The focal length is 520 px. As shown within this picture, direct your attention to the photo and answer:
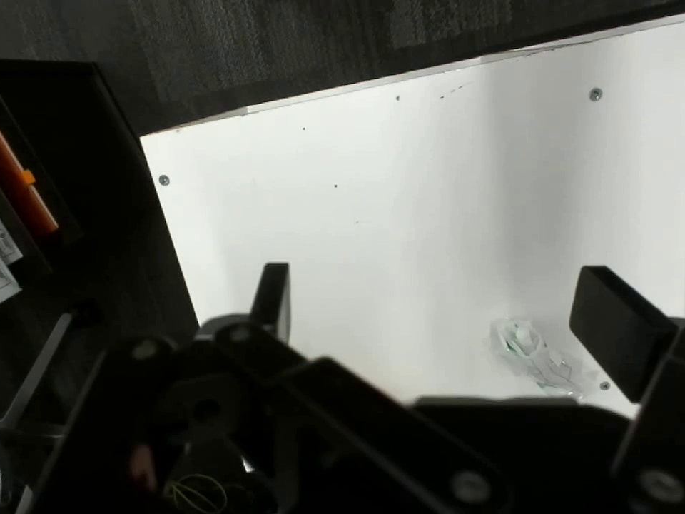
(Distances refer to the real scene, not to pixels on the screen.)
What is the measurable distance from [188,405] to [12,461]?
105.9cm

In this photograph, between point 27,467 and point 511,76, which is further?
point 27,467

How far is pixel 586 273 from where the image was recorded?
15.5cm

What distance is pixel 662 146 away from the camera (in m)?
0.360

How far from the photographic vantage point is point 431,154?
1.205 ft

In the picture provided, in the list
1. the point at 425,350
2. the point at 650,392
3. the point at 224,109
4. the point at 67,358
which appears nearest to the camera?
the point at 650,392

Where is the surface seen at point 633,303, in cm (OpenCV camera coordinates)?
(7.3, 1.2, 13.3)

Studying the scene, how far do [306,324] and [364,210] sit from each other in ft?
0.340

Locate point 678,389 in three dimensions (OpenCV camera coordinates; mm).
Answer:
(58, 23, 91)

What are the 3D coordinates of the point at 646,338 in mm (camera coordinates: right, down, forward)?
(73, 20, 127)

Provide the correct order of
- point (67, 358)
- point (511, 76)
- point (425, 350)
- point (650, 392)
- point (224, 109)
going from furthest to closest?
point (67, 358)
point (224, 109)
point (425, 350)
point (511, 76)
point (650, 392)

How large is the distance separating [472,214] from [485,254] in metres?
0.033

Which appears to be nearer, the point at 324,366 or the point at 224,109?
the point at 324,366

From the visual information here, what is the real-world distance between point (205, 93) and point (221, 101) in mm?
35

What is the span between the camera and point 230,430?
115mm

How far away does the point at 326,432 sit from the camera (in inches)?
3.28

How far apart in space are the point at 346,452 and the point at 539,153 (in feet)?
1.091

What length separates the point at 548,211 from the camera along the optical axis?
380mm

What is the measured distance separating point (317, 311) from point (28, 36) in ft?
3.161

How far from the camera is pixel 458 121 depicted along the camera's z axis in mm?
359

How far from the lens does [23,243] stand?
0.704 m

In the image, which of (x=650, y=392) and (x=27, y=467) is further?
(x=27, y=467)

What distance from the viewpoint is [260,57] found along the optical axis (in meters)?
1.001
